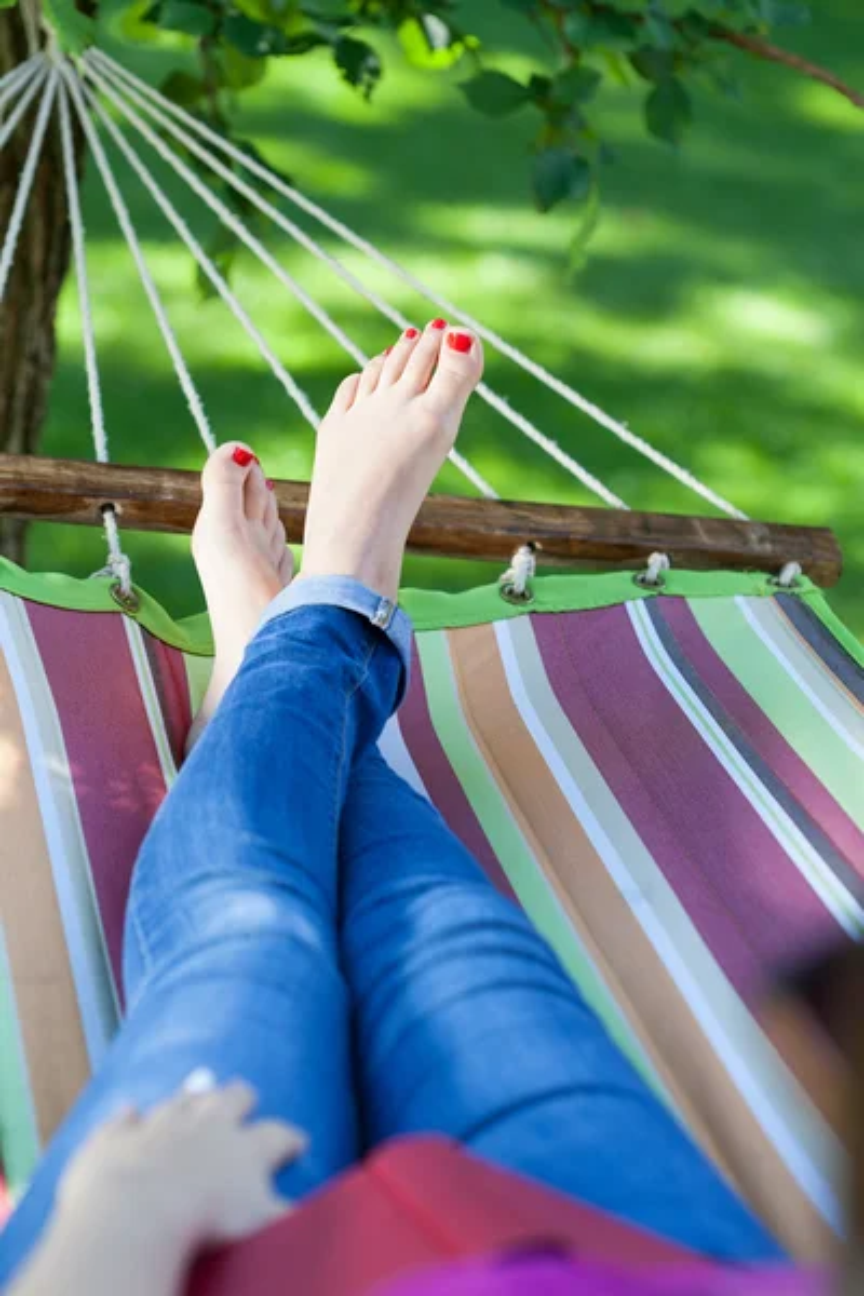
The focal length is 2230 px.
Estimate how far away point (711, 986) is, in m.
1.734
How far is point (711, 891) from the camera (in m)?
1.825
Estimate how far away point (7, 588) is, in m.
1.921
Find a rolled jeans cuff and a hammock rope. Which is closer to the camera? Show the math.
Rolled jeans cuff: at (348, 601), depth ≈ 181.0 cm
Hammock rope: at (415, 284), depth ≈ 219.6 cm
Comparison: 181.0 < 219.6
Answer: rolled jeans cuff
